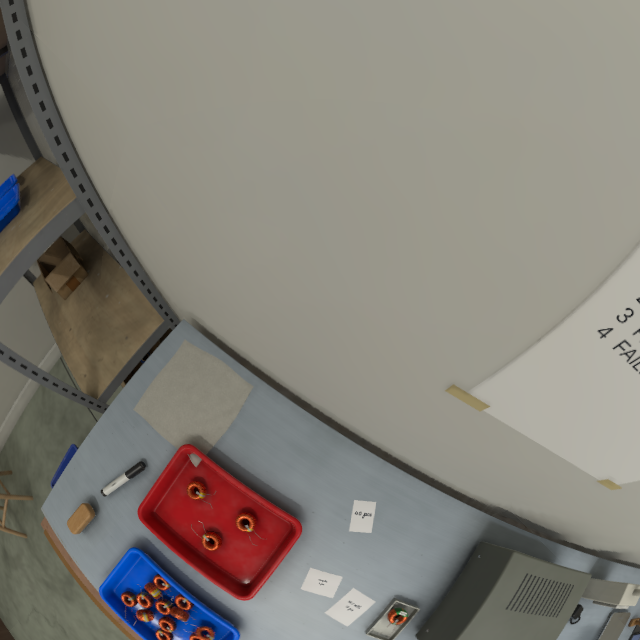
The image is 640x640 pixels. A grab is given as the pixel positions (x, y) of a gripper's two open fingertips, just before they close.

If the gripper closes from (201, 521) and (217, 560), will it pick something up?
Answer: Yes

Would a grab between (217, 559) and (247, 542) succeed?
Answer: No

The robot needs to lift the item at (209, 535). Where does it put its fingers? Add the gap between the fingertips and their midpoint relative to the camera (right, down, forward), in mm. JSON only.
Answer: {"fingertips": [[204, 528], [223, 552]], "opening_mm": 56, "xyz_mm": [-189, 392, 367]}

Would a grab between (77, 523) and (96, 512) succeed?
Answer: No

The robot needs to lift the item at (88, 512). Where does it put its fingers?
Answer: [[78, 502], [95, 534]]

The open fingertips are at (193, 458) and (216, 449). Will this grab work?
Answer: No

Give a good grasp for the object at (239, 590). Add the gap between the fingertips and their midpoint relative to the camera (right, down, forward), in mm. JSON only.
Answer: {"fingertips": [[228, 489], [242, 467]], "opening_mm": 52, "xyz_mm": [-150, 281, 429]}

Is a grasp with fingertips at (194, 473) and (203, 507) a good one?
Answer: Yes

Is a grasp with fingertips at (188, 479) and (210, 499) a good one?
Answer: Yes

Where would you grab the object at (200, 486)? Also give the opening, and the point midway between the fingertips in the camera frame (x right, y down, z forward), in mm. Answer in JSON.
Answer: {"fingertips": [[196, 476], [202, 504]], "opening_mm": 55, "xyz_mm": [-220, 310, 414]}

